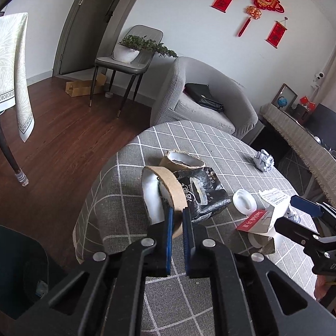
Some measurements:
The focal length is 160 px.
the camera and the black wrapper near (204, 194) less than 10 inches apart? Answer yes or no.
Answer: Yes.
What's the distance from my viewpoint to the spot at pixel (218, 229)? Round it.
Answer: 6 inches.
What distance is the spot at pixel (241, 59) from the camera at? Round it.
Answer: 46 inches.
